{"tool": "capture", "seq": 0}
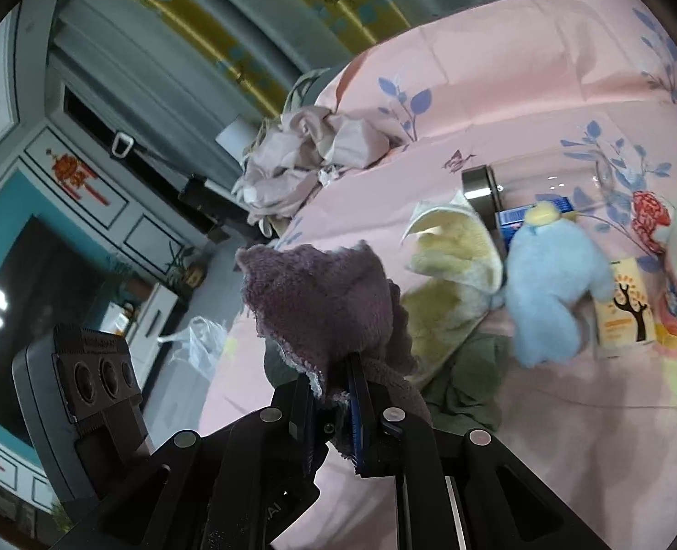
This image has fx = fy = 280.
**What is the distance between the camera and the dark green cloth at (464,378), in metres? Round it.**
Roughly 0.18 metres.

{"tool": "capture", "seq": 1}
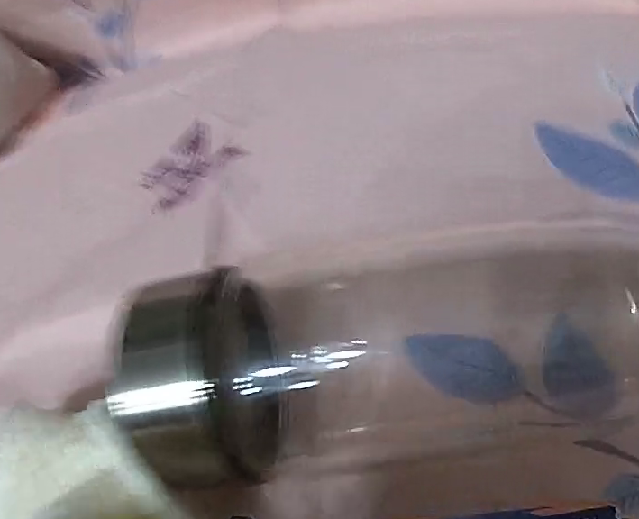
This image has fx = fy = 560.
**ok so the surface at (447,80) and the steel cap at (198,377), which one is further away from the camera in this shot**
The surface at (447,80).

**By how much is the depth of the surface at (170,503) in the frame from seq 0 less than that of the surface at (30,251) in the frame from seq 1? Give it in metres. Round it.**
0.24 metres.

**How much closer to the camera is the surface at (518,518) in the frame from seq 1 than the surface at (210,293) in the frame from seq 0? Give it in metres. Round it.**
1.81 metres.

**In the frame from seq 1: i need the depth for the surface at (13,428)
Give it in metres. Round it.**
Roughly 0.16 metres.

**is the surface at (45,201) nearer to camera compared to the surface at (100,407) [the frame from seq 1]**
No.

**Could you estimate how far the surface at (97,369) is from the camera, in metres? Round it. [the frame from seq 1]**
Roughly 0.22 metres.

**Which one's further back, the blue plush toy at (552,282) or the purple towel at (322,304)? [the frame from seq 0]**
The blue plush toy.

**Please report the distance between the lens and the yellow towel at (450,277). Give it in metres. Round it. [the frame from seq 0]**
Roughly 0.19 metres.

